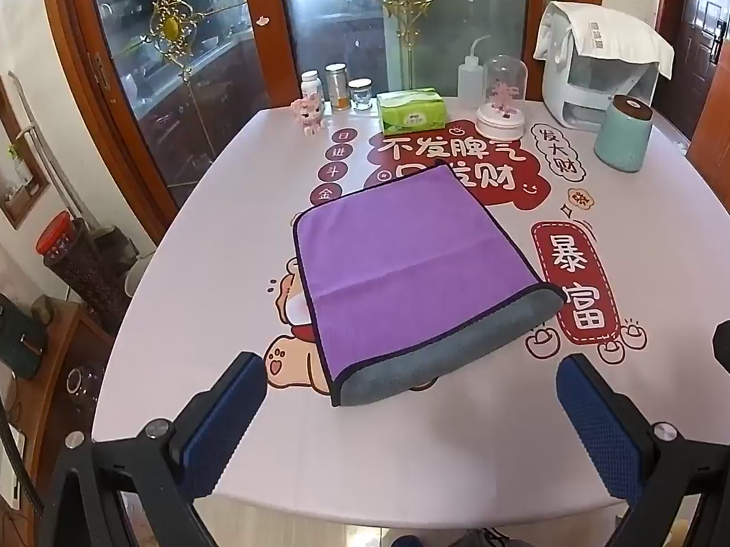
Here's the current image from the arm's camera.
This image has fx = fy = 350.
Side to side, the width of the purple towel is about 28.9 centimetres.
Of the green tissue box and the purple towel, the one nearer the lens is the purple towel.
